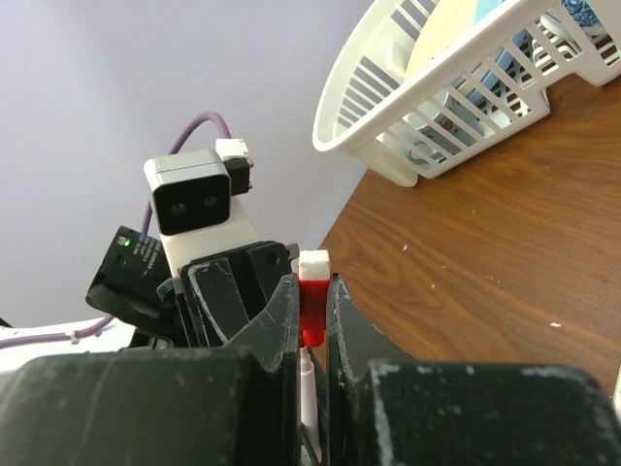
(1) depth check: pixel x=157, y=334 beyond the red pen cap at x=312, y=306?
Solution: Yes.
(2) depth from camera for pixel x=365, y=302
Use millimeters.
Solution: Approximately 555 mm.
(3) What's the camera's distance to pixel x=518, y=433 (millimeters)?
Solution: Approximately 30 mm.
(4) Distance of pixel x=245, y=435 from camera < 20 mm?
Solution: No.
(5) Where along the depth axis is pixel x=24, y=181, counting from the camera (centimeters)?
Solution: Approximately 56.6 cm.
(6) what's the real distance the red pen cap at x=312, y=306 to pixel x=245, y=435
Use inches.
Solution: Approximately 3.6 in.
